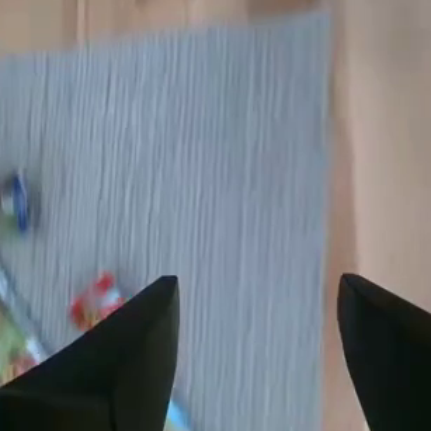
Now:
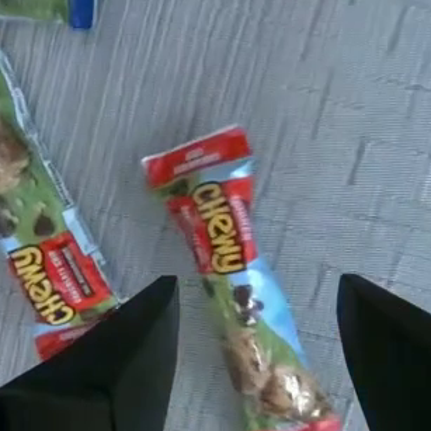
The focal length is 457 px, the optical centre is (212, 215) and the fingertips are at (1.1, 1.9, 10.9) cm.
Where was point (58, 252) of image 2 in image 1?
[21, 367]
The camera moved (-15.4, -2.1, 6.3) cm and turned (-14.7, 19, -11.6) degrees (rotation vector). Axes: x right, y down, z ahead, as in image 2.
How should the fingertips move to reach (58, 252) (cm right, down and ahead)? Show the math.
Same point in image 1: (21, 367)
Lens distortion: small
Corrected for the turn = (21, 367) rotated by (14.7, -19, 11.6) degrees = (-201, 199)
Shift in x = -201 − 58 = -259 px
Pixels from centre = -201 − 212 = -413 px
Depth = (focal length × move right − pixels from centre × move ahead) / shift = (457 × (-15.4) − (-413) × 6.3) / (-259) = (-7037.8 − (-2601.9)) / (-259) = -4435.9 / (-259) = 17.1 cm
Right of the camera = (x − centre x) × depth / focal length = (58 − 212) × 17.1 / 457 = -5.8 cm
Down from the camera = (y − centre y) × depth / focal length = (252 − 215) × 17.1 / 457 = 1.4 cm
Offset = (right, down, depth) − fingertips = (-5.8, 1.4, 17.1) − (1.1, 1.9, 10.9) = (-6.9, -0.5, 6.2) cm
Between the fingers? no
